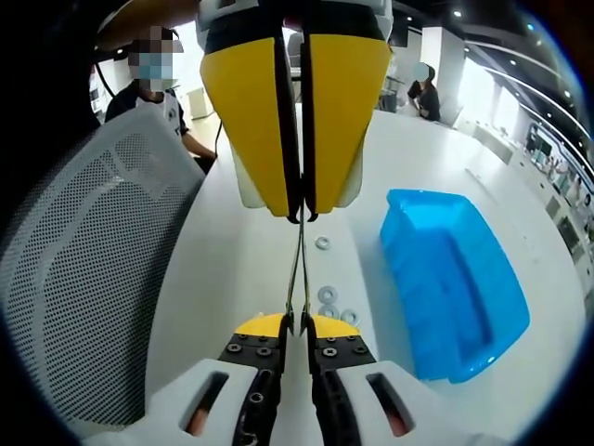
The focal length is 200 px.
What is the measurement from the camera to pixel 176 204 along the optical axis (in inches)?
8.88

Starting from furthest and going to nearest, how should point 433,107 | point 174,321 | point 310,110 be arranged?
point 433,107 → point 174,321 → point 310,110

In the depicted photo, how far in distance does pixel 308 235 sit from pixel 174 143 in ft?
0.751

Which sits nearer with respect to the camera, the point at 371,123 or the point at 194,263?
the point at 194,263

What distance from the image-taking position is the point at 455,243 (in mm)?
179

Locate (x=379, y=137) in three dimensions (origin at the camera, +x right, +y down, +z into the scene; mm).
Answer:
(191, -212, 405)

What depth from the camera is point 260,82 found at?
0.037 metres

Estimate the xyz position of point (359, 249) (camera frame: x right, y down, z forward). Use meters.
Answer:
(0.059, 0.022, 0.184)

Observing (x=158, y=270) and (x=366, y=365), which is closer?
(x=366, y=365)

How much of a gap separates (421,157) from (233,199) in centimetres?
38.9

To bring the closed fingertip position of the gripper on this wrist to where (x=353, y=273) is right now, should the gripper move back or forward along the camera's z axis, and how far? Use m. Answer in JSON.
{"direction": "forward", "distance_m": 0.040}

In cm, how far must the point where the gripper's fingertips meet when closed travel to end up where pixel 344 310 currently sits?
3.6

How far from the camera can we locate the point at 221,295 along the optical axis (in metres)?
0.148

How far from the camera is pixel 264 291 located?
15.3cm

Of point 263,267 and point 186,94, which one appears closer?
point 263,267

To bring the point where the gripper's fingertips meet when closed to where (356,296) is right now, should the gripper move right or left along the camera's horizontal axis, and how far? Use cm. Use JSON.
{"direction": "right", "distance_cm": 4.4}

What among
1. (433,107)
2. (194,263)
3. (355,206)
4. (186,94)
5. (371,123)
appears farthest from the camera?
(186,94)

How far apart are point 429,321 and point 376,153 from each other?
31.9 centimetres

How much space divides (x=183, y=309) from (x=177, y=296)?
15mm

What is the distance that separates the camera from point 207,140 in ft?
7.370

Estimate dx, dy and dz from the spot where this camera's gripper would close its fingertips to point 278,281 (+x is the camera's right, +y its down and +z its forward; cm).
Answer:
(-2.1, -1.6, 3.5)

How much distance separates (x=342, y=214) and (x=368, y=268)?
2.88 inches

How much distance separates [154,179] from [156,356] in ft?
0.654

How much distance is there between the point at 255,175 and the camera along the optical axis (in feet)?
0.144

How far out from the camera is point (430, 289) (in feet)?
0.345

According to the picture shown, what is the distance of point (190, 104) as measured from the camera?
2847mm

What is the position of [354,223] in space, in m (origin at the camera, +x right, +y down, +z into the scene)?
(0.060, -0.004, 0.208)
